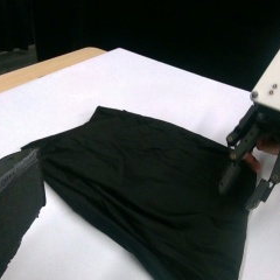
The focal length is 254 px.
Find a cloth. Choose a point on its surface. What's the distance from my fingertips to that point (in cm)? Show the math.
Where the fingertips would meet: pixel (166, 154), depth ≈ 11.2 cm
Cloth: pixel (141, 169), depth ≈ 32.5 cm
Ahead = object depth − fingertip depth = 32.5 − 11.2 = 21.3 cm
Right of the fingertips ≈ -1.1 cm
Down from the fingertips ≈ 3.2 cm
Distance = √(ahead² + right² + down²) = √(21.3² + (-1.1)² + 3.2²) = 21.6 cm
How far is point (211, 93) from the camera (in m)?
0.555
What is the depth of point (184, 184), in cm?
31.6
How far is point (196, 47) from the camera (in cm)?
103.6
